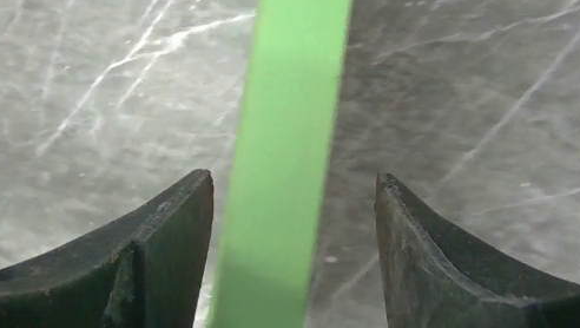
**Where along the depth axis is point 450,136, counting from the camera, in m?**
Approx. 0.42 meters

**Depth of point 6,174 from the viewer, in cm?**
Approx. 48 centimeters

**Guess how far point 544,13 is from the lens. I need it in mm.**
Approx. 411 millimeters

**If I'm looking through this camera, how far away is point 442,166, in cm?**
Approx. 42 centimeters

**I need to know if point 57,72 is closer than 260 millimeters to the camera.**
No

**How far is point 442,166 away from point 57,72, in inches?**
Approx. 14 inches

